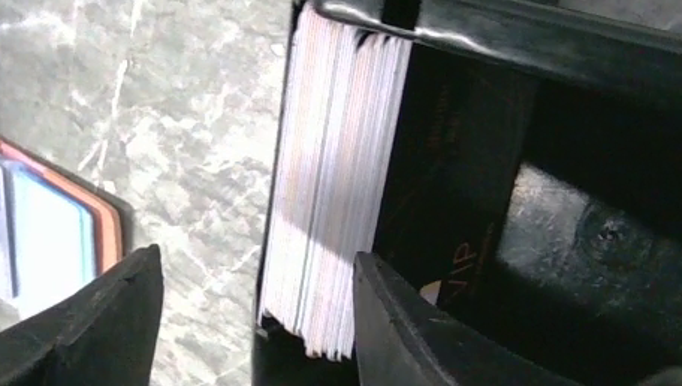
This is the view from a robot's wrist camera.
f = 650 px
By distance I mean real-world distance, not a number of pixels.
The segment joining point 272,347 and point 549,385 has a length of 0.106m.
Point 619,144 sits 0.168m from the camera.
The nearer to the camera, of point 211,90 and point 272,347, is point 272,347.
